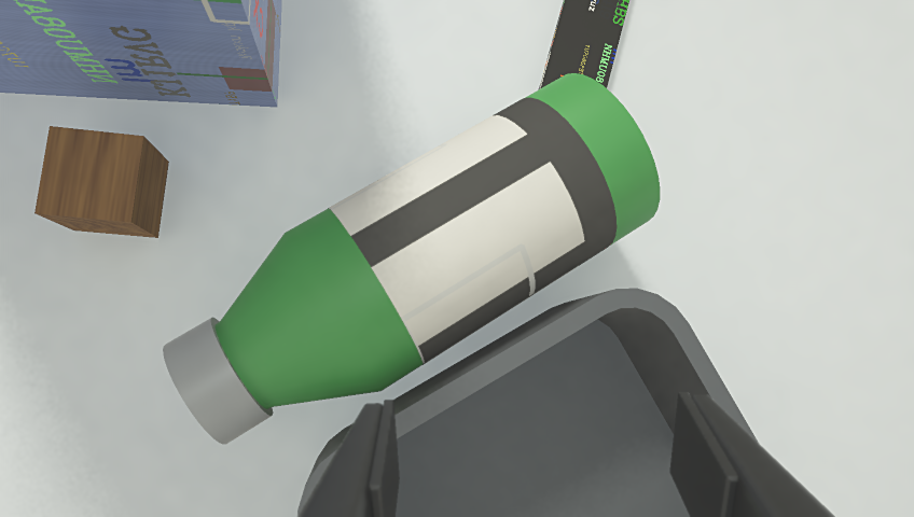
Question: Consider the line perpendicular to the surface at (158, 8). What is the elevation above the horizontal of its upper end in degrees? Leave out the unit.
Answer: 0

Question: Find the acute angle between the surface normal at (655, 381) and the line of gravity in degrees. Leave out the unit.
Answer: 90

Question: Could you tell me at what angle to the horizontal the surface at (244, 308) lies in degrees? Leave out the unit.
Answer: 48

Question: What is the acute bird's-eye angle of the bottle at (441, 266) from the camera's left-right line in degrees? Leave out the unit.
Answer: 32

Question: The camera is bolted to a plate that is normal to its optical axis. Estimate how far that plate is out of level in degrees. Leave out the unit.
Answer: 12

